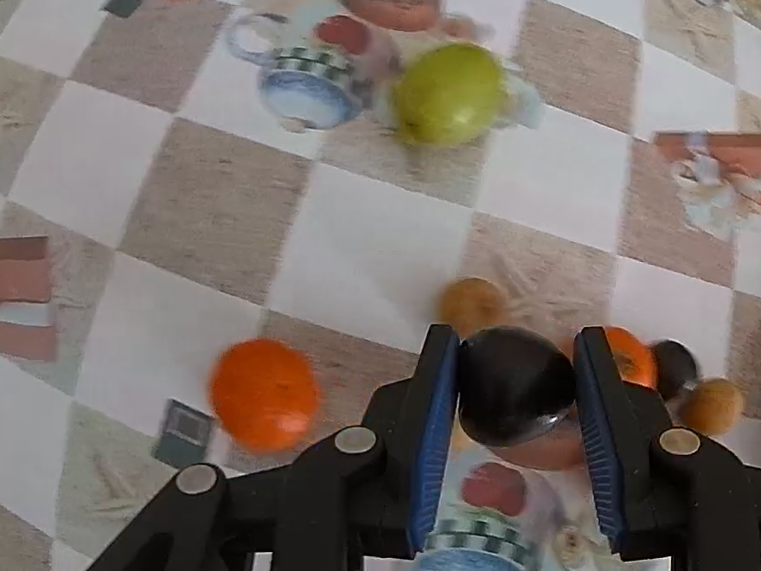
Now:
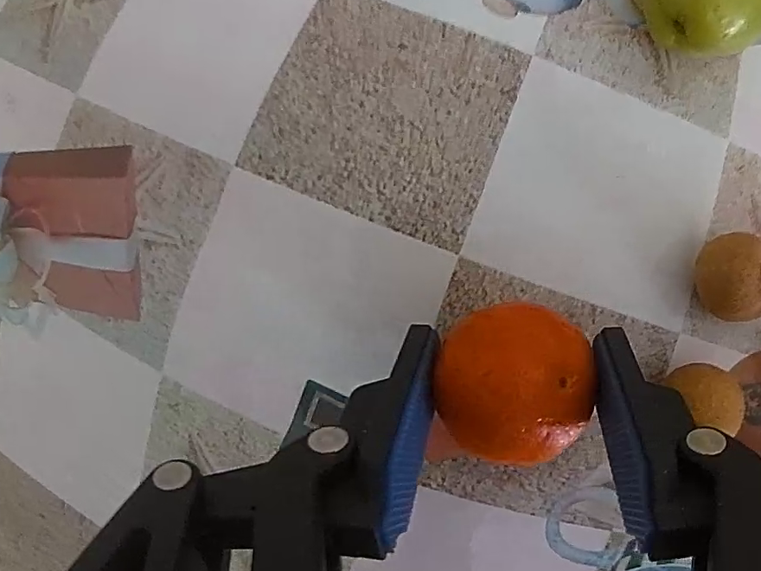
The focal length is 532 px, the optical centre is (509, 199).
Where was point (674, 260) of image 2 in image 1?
[425, 304]
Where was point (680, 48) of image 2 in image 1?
[422, 143]
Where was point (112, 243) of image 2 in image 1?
[37, 306]
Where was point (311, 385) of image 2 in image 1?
[172, 402]
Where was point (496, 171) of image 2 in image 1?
[289, 247]
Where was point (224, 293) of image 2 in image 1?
[113, 339]
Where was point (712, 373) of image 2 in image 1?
hidden
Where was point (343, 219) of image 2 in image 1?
[188, 285]
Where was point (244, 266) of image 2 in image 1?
[125, 320]
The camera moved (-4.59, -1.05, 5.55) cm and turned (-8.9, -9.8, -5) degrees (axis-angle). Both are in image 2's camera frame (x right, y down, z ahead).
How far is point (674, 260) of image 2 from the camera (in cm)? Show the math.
Match in image 1: (425, 304)
Lens distortion: small
With the camera's turn undone = (425, 304) rotated by (8.9, 9.8, 5) degrees = (512, 216)
Parallax in x = 512 - 674 = -162 px
Pixels from centre = 512 - 509 = 3 px
Depth = (focal length · move right - pixels from centre · move ahead) / parallax = (532 · (-4.59) - 3 · 5.55) / (-162) = (-2441.88 - 16.65) / (-162) = -2458.53 / (-162) = 15.2 cm
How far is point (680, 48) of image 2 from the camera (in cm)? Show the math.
Match in image 1: (422, 143)
Lens distortion: too large to triangulate
Estimated depth ≈ 14.3 cm
